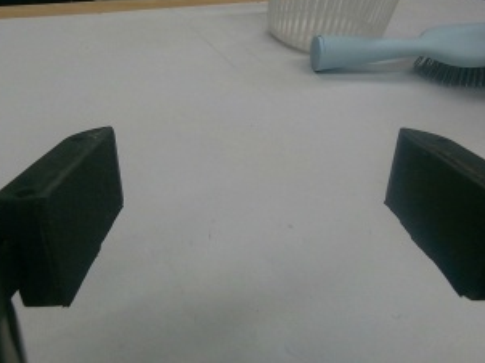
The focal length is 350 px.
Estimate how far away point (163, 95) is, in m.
0.26
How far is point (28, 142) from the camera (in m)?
0.20
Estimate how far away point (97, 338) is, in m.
0.13
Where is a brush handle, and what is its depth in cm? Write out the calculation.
Pixel: (338, 52)
Edges: (310, 53), (421, 53)
Size in pixels = 421 - 310 = 111 px
Real size ≈ 10.1 cm
Distance = focal length · real size / size in pixels = 350 · 10.1 / 111 = 31.8 cm
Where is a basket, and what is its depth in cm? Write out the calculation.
Pixel: (318, 5)
Edges: (268, 14), (392, 14)
Size in pixels = 392 - 268 = 124 px
Real size ≈ 11.9 cm
Distance = focal length · real size / size in pixels = 350 · 11.9 / 124 = 33.6 cm
